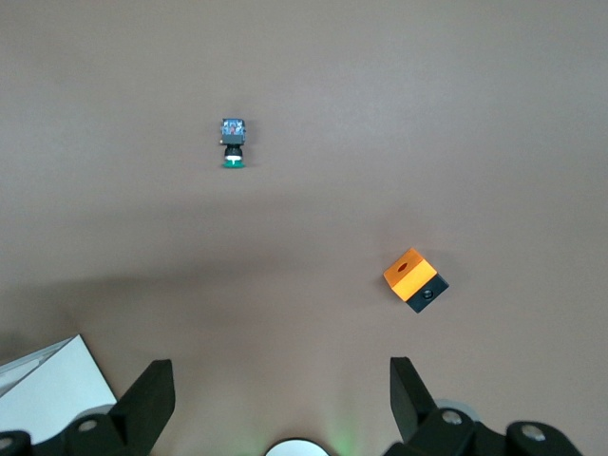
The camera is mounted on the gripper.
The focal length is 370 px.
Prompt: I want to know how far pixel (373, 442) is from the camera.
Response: 754 mm

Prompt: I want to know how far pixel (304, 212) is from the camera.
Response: 650 mm

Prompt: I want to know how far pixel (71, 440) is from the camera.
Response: 98 mm

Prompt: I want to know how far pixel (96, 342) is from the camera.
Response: 708 mm

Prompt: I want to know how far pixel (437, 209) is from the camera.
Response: 646 mm

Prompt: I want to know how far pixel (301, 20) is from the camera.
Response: 582 mm

